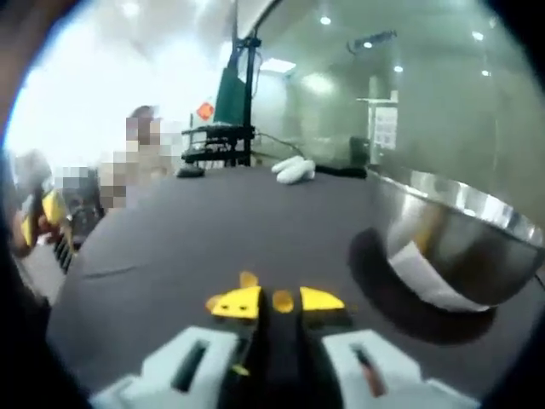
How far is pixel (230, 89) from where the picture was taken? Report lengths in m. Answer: 0.644
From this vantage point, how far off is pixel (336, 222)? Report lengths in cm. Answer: 24.7
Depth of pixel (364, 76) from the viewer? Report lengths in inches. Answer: 18.1
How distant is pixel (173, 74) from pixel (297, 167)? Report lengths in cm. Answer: 350.0
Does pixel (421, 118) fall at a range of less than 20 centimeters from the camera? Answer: No
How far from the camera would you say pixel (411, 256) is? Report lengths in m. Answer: 0.077
